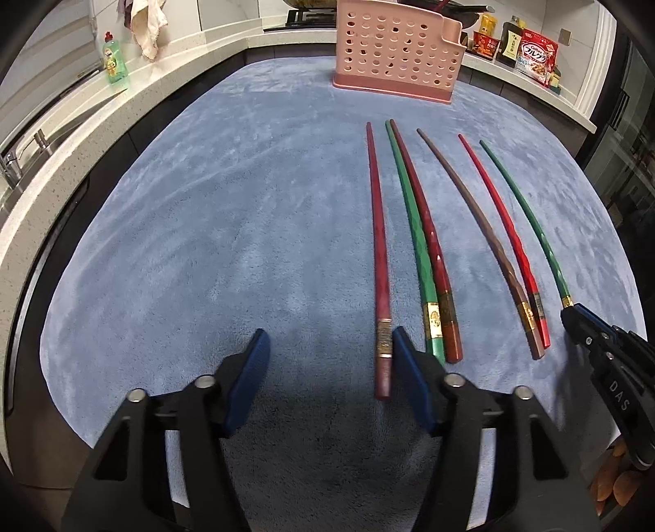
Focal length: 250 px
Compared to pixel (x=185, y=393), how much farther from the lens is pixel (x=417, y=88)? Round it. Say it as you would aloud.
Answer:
Twenty-two centimetres
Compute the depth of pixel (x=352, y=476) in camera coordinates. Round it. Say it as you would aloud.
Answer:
Nine centimetres
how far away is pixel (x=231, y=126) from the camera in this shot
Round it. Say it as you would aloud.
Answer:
Twenty-three centimetres
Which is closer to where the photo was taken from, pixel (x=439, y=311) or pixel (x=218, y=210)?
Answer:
Pixel (x=439, y=311)
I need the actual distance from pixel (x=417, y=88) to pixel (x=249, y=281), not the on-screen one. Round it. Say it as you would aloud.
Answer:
Thirty-five centimetres
